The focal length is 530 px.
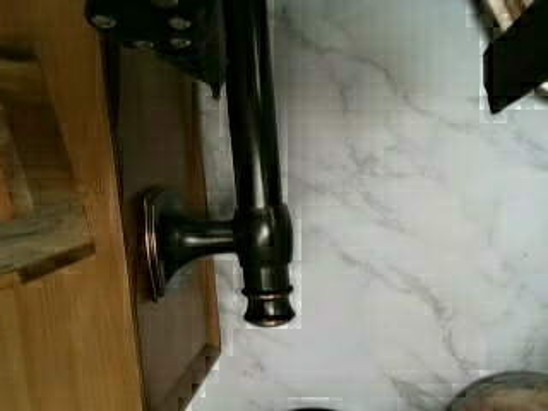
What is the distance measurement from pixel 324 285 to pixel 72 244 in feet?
0.563

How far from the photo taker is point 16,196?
0.542ft

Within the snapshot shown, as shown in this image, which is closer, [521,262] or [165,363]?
[165,363]

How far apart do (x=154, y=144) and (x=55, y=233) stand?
0.265ft

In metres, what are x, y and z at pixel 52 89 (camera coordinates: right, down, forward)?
(-0.084, -0.044, 0.197)

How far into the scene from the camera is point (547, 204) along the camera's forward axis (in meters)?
0.298

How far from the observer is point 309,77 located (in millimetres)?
307

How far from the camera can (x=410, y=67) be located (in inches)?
11.74

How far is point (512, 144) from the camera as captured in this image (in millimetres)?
296

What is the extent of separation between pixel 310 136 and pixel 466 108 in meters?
0.086

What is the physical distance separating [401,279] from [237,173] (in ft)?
0.434

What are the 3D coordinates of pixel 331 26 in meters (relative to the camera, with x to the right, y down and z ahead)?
(0.032, -0.102, 0.301)

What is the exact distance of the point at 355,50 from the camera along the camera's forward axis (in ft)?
0.988

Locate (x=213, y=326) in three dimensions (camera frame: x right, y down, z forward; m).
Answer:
(-0.038, 0.075, 0.326)

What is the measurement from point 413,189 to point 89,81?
0.190 metres

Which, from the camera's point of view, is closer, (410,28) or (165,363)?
(165,363)

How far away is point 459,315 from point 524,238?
0.185 ft

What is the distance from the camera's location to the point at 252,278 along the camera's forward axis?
0.780 feet

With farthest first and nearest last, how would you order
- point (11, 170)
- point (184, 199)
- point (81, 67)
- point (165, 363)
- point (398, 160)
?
1. point (398, 160)
2. point (184, 199)
3. point (165, 363)
4. point (81, 67)
5. point (11, 170)

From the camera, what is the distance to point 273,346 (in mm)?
332

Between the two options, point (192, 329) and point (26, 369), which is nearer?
point (26, 369)

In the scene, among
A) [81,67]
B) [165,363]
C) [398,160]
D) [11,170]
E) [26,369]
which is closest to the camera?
[11,170]

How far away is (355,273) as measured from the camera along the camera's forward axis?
1.044ft
